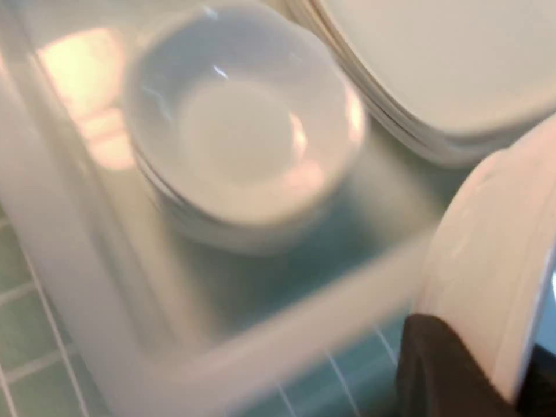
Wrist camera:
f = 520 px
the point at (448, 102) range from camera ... 36.9 centimeters.
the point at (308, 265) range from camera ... 37.5 centimeters.
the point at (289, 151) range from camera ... 30.4 centimeters.
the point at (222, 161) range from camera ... 29.3 centimeters.
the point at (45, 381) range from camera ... 32.5 centimeters.
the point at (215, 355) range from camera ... 20.9 centimeters.
